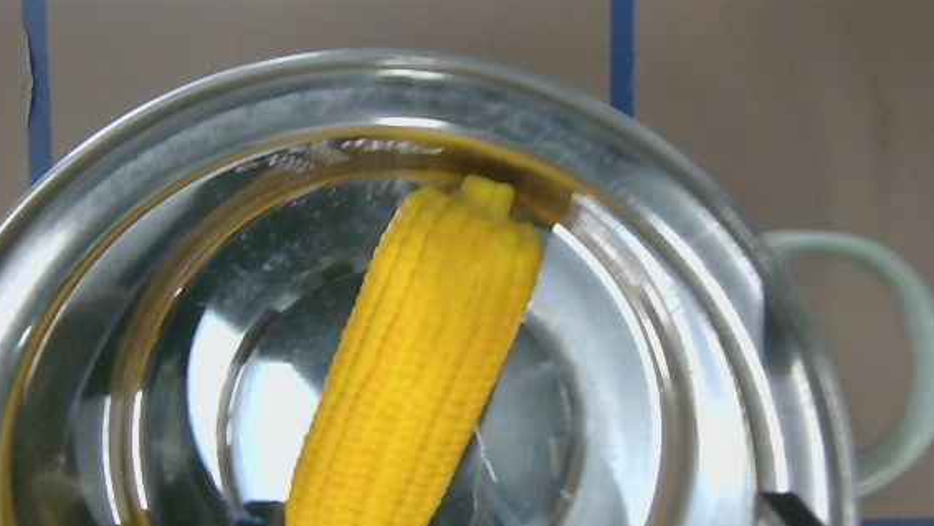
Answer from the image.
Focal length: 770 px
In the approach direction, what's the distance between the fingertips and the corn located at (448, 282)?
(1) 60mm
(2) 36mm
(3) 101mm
(1) 60mm
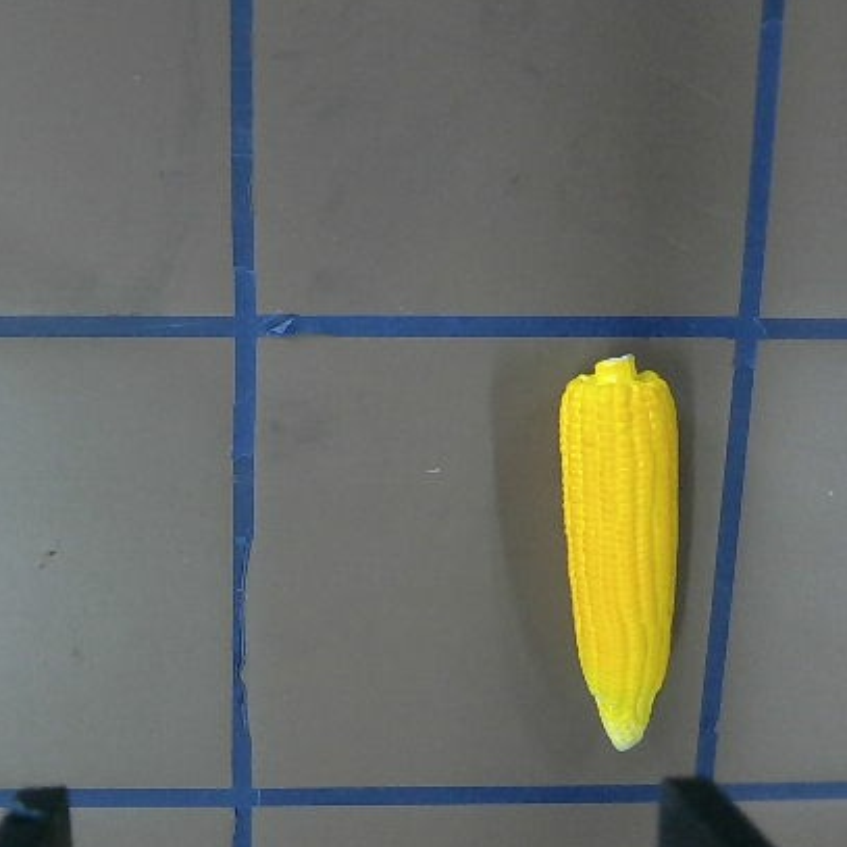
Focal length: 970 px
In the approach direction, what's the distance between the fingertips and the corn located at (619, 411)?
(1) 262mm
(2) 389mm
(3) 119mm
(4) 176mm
(1) 262mm
